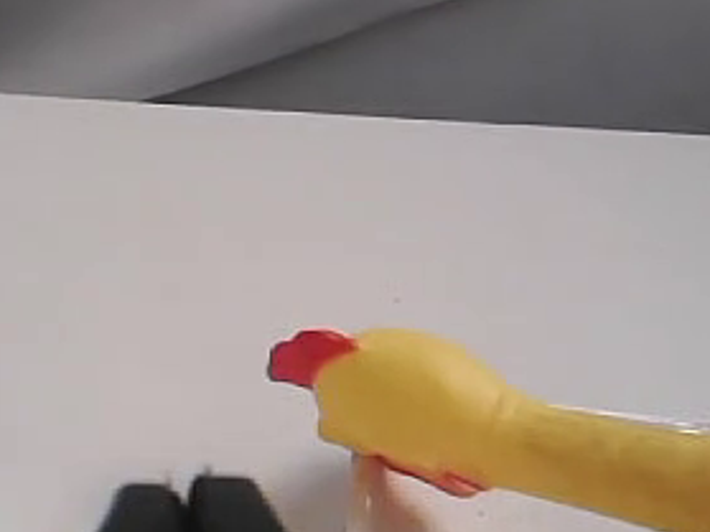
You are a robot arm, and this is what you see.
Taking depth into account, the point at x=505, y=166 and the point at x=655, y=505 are 32 centimeters apart.
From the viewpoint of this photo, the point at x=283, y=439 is 43 centimeters away.
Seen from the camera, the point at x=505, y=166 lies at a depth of 64 centimeters.
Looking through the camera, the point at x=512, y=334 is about 51 centimeters away.
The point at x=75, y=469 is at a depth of 40 centimeters.
